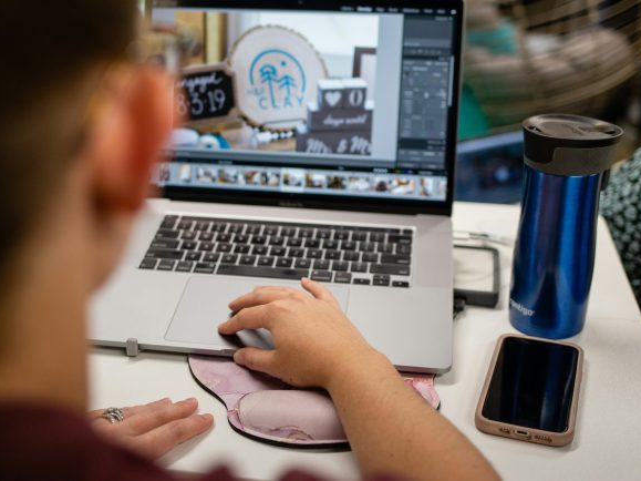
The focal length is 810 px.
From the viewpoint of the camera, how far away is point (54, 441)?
364 millimetres

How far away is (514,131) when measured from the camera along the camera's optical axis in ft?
9.06

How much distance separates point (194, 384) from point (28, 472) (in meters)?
0.54

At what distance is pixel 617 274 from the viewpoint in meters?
1.15

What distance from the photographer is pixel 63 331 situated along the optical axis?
405mm

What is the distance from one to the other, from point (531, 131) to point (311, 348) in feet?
1.16

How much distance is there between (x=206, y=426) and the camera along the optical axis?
81 cm

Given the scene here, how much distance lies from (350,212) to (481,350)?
0.31 metres

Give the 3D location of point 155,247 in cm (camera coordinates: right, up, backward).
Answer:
(-23, -1, -111)

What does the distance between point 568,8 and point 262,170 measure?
5.87 feet

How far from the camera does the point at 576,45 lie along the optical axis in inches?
104

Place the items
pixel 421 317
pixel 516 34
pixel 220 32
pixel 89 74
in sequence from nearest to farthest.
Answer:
pixel 89 74
pixel 421 317
pixel 220 32
pixel 516 34

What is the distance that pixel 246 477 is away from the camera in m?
0.76

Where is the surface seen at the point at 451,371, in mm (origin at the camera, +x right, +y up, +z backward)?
(148, -149, -923)

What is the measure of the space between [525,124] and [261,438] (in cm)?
47

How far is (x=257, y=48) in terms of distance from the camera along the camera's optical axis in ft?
3.78

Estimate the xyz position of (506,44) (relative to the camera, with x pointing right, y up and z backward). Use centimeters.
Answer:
(59, 62, -258)

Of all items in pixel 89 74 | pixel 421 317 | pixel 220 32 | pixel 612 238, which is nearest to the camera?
pixel 89 74

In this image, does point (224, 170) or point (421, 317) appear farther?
point (224, 170)

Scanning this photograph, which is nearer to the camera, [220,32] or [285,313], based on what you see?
[285,313]

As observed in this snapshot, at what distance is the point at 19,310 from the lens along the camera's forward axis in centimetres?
38

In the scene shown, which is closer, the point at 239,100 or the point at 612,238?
the point at 239,100

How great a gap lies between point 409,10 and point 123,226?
0.76 meters
